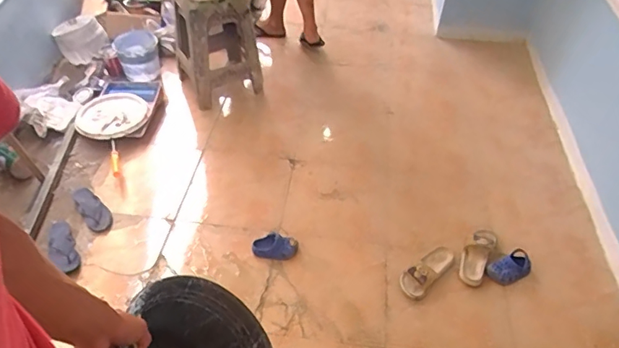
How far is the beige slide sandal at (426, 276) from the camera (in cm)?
165.4
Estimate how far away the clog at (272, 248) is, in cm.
171.7
